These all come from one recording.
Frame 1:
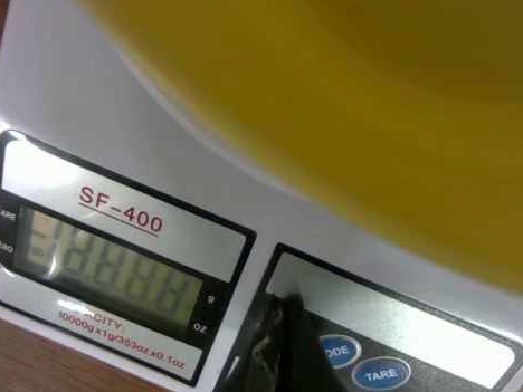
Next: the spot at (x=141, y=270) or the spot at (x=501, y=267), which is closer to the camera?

the spot at (x=501, y=267)

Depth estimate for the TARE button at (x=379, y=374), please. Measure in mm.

94 mm

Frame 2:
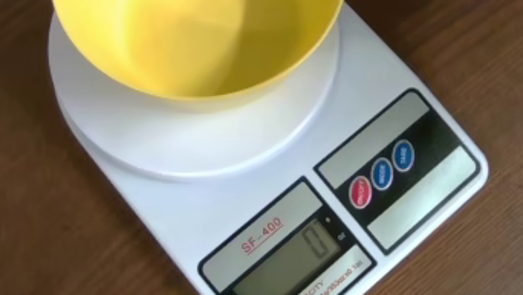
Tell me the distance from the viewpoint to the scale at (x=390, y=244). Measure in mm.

238 mm

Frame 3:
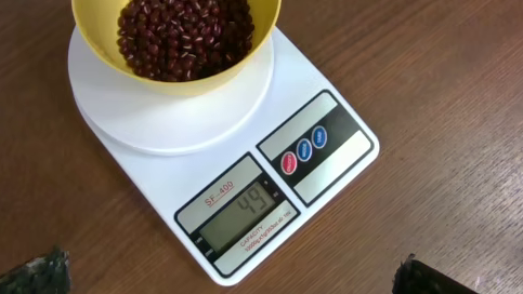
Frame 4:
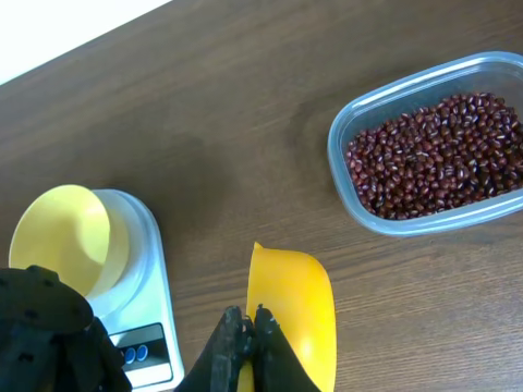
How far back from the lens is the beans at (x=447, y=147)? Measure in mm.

289 mm

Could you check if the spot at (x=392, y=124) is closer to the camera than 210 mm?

no

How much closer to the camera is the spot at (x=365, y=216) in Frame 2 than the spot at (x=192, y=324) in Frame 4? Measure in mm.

116 mm

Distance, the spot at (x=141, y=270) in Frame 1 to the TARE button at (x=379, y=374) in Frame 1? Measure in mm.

70 mm

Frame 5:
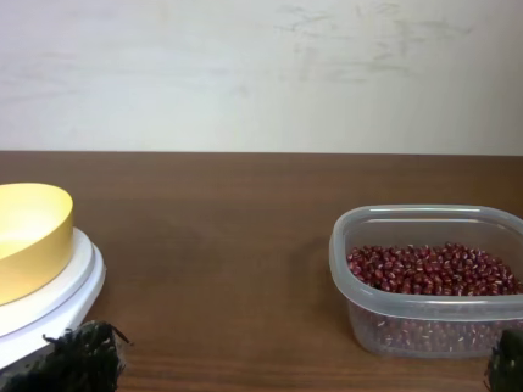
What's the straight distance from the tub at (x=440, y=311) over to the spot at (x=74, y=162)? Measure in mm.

563 mm

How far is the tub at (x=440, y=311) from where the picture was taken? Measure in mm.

228 mm

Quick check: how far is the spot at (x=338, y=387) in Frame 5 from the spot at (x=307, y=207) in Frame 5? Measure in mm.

241 mm

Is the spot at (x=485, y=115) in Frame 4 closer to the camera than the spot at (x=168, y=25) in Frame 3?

no

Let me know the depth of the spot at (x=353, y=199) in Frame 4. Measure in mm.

271 mm

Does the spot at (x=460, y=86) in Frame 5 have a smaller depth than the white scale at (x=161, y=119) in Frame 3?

no

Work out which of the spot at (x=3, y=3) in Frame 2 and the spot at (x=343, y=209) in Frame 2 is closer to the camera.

the spot at (x=343, y=209) in Frame 2

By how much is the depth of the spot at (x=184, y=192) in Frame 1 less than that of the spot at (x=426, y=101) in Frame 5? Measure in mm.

476 mm

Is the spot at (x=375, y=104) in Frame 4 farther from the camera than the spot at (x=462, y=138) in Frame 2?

yes

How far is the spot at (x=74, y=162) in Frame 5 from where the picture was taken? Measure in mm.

622 mm

